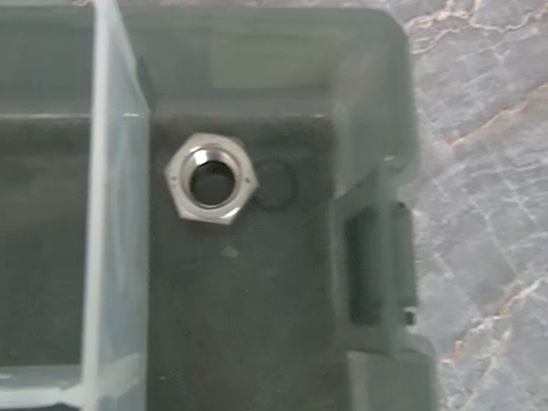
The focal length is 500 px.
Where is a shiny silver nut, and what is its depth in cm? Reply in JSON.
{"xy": [209, 171], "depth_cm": 14.7}
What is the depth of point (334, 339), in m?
0.143
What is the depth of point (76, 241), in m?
0.141
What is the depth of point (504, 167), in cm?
15.6
